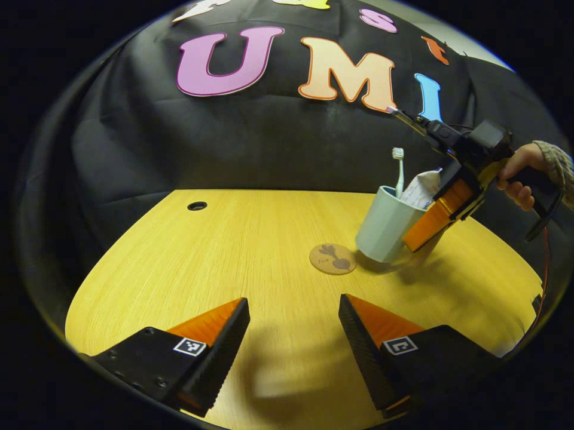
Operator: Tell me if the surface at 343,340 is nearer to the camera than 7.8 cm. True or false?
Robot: False
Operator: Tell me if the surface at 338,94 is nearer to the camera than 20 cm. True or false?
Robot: False
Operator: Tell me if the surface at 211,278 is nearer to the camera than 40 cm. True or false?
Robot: True
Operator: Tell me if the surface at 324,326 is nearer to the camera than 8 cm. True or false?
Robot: False
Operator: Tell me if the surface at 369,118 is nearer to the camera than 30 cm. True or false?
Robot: False
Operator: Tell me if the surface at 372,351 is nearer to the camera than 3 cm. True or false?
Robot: False
